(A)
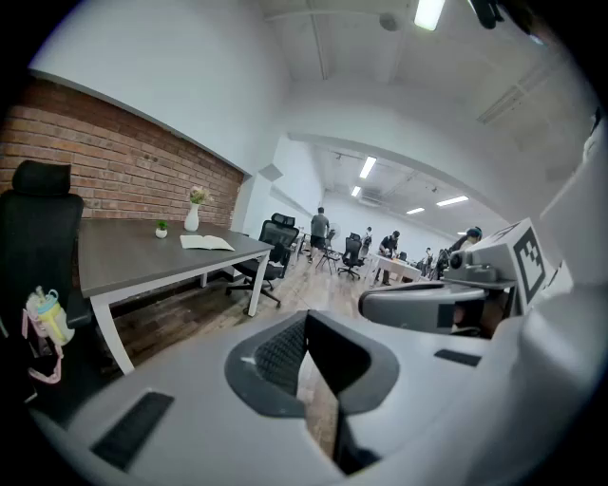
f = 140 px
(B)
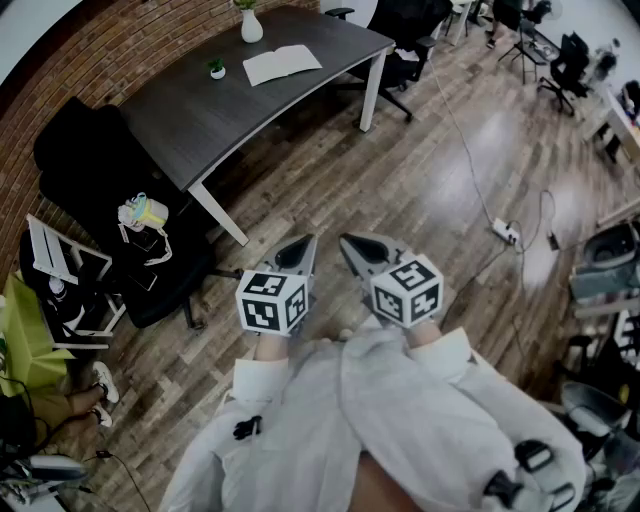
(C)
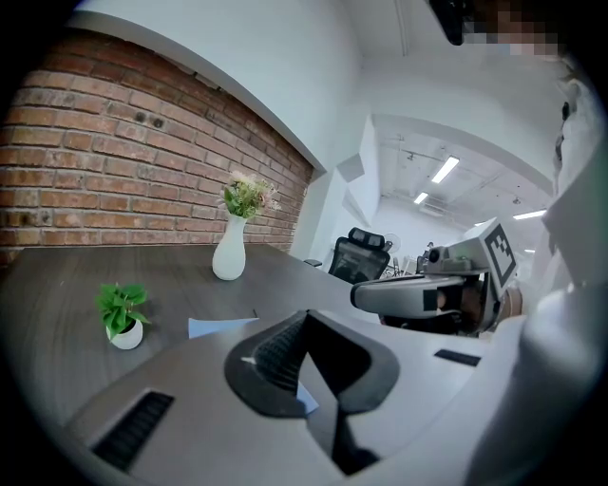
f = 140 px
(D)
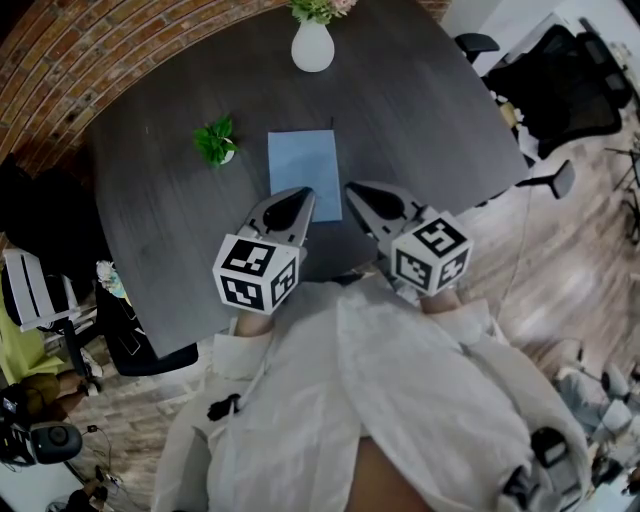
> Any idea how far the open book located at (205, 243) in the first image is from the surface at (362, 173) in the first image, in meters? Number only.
4.01
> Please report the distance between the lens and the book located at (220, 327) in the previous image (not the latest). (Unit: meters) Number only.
0.23
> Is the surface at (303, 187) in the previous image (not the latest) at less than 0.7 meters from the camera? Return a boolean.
False
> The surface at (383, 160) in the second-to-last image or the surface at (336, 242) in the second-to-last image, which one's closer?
surface at (336, 242) in the second-to-last image
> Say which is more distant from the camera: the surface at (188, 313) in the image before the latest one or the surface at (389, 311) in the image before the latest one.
surface at (188, 313) in the image before the latest one
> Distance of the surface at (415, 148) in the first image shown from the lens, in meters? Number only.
1.20
